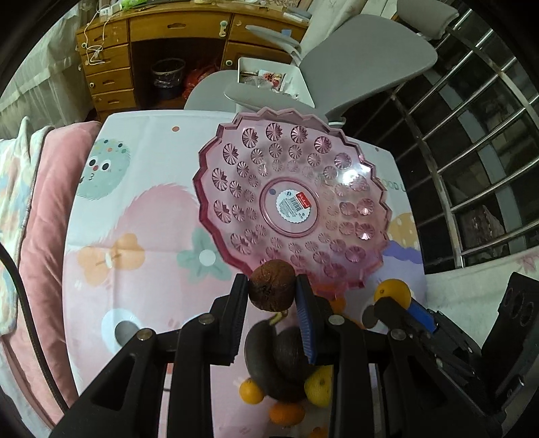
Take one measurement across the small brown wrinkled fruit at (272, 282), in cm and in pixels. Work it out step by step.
Physical span ≈ 3.2 cm
Opposite edges: (272, 259), (272, 312)
Span in pixels = 312 - 259 = 53 px
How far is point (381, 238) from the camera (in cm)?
26.4
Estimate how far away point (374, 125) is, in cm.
66.4
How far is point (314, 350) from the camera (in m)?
0.065
